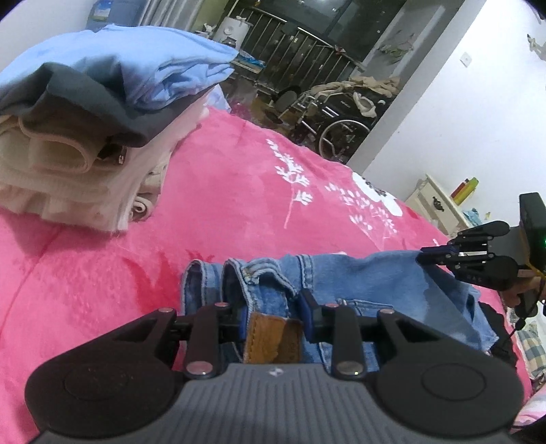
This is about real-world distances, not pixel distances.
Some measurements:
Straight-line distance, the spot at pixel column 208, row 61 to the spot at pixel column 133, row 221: 0.2m.
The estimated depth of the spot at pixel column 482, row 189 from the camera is 1.4m.
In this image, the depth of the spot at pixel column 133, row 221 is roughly 0.2m.
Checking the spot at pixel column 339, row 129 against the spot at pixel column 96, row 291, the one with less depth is the spot at pixel column 96, row 291.
